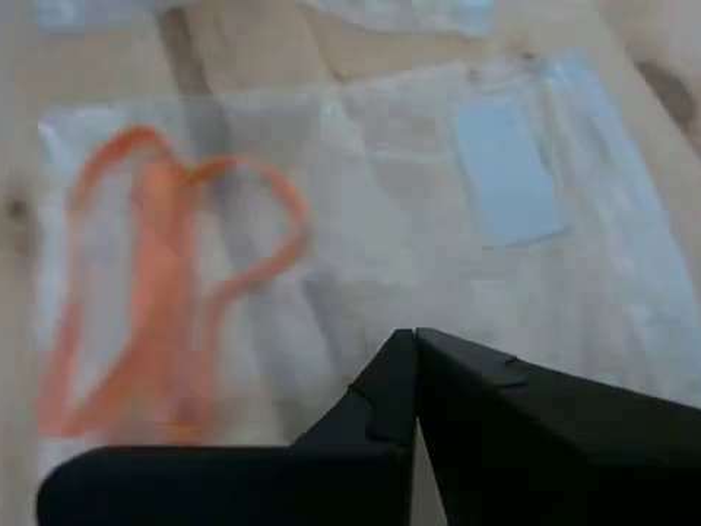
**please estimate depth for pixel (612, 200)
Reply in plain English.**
12.5 cm or so.

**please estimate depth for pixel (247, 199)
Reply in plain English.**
13.0 cm or so.

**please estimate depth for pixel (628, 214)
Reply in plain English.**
12.4 cm or so.

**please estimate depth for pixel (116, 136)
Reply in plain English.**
13.8 cm or so.

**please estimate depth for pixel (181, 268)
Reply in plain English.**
12.4 cm or so.

